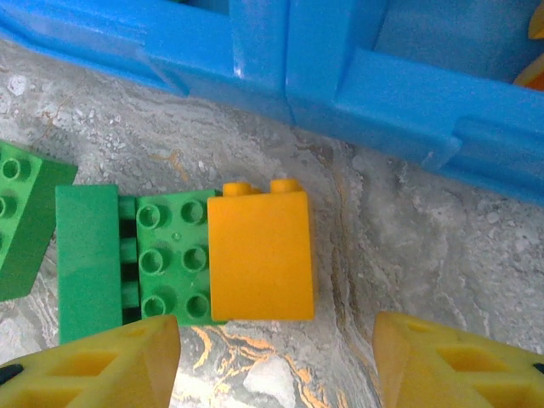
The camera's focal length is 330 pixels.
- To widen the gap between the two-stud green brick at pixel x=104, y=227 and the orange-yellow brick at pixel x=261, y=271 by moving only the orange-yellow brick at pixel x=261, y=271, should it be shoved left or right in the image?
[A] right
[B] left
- [A] right
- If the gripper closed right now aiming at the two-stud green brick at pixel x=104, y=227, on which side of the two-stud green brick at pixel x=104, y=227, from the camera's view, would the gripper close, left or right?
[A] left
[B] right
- [B] right
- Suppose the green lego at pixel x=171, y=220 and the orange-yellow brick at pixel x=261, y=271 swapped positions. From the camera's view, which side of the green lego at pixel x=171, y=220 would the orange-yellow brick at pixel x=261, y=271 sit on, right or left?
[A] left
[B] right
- [A] left
